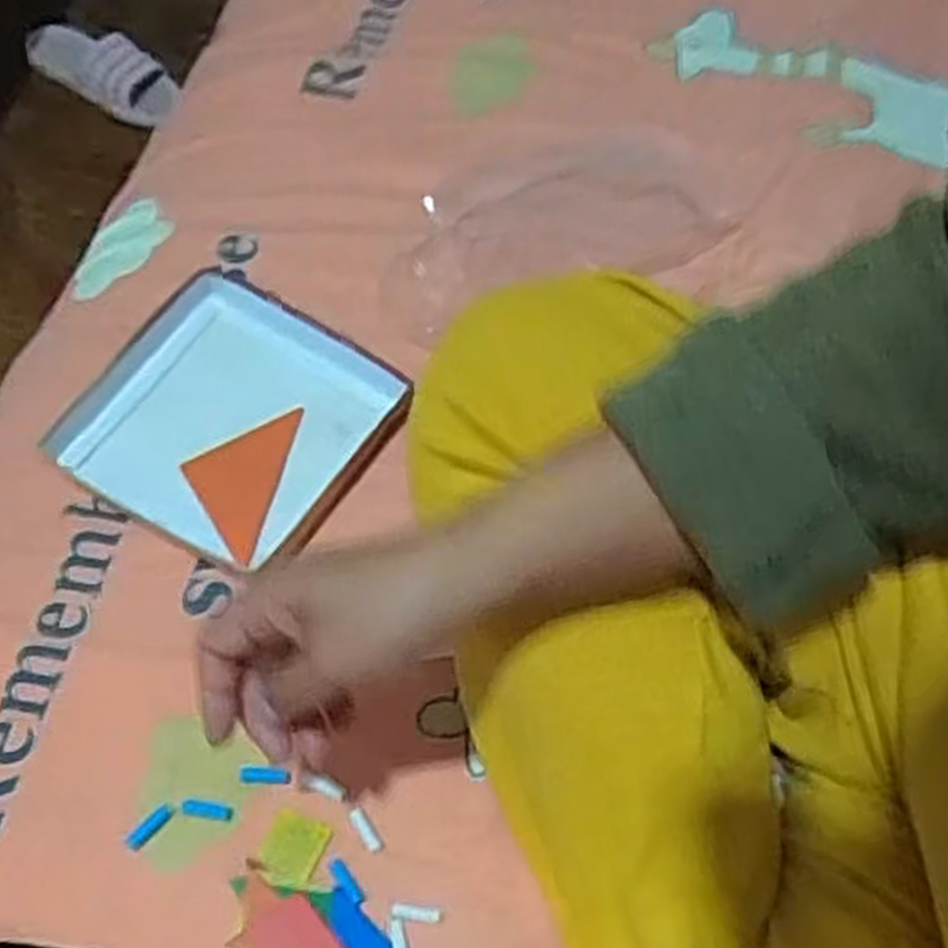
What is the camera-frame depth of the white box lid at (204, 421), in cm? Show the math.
Edge pixels: (310, 318), (143, 524)
Real size parallel to the image plane ≈ 16.5 cm
Size in the image = √((310 − 143)² + (524 − 318)²) = 265 px
Focal length ≈ 1050 px
Distance = focal length × real size / size in the image = 1050 × 16.5 / 265 = 65.4 cm
